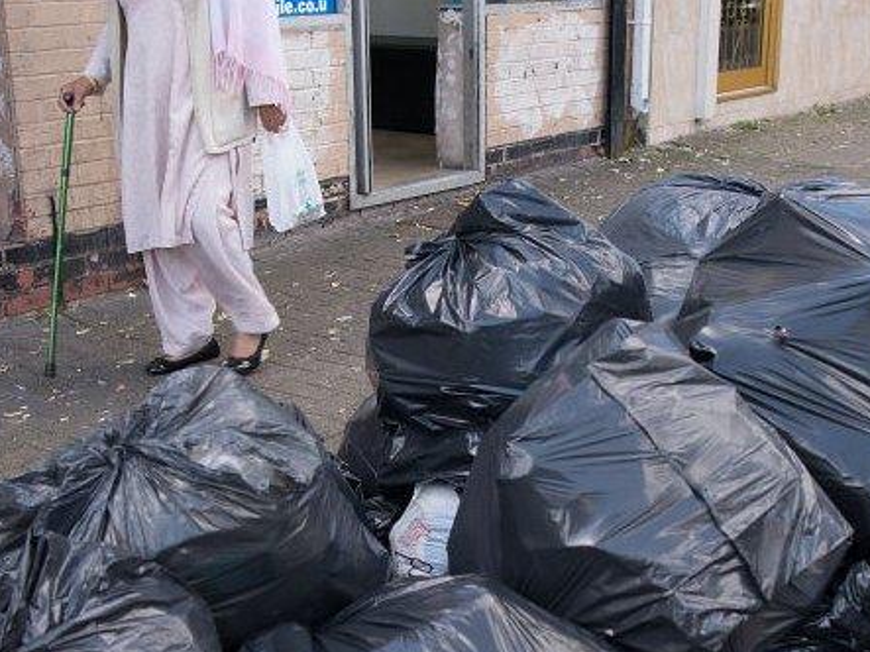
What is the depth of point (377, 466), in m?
2.877
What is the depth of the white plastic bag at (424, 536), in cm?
260.5
